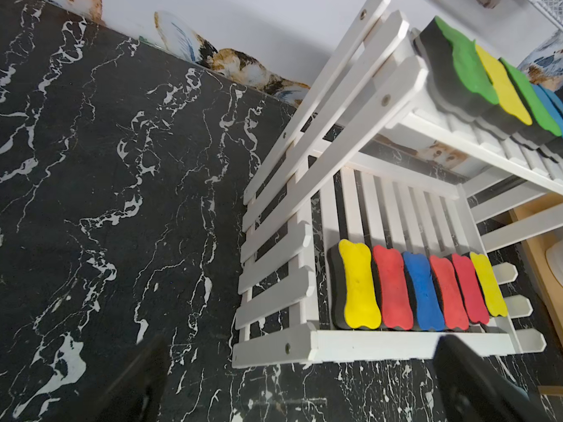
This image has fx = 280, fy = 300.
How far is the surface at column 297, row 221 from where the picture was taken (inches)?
9.1 inches.
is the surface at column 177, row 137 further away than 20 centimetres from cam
Yes.
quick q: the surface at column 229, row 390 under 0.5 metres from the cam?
Yes.
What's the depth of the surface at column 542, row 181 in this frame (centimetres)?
20.0 centimetres.
